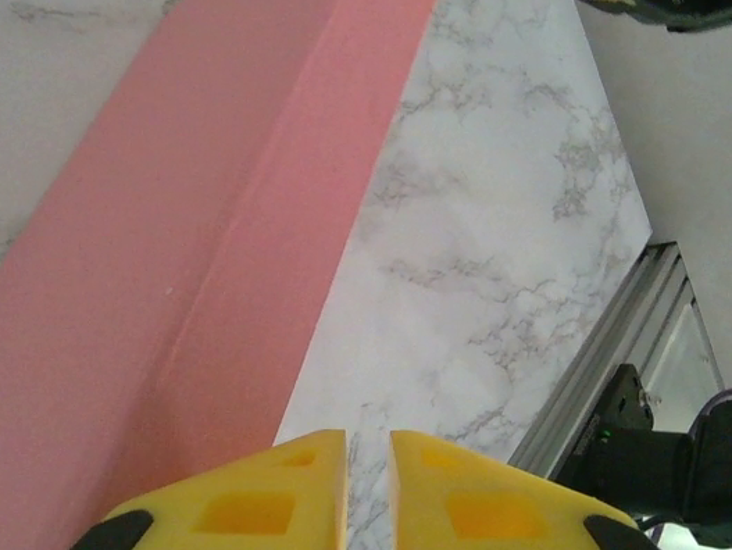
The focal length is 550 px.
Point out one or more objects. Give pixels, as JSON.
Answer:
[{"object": "pink box", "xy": [200, 265]}]

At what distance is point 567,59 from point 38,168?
1.469 ft

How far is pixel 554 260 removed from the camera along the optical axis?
0.425 m

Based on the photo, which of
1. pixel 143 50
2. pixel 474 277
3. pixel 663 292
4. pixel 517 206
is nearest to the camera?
pixel 143 50

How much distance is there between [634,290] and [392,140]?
13.36 inches

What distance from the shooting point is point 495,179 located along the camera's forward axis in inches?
15.10

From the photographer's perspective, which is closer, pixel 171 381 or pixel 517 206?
pixel 171 381

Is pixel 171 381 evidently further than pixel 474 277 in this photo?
No

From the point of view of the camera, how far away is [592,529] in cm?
6.0

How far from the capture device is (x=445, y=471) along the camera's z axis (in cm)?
7.4

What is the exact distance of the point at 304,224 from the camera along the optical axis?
0.384ft

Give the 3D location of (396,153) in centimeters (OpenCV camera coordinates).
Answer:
(1.8, -7.0, 31.8)

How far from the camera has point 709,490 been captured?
333 millimetres

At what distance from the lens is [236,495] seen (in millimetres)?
69

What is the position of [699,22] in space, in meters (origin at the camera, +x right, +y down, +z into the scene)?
(0.095, -0.072, 0.156)

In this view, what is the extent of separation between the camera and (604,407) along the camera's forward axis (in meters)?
0.436

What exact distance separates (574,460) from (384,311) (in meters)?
0.218

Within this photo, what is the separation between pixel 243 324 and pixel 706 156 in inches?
23.76
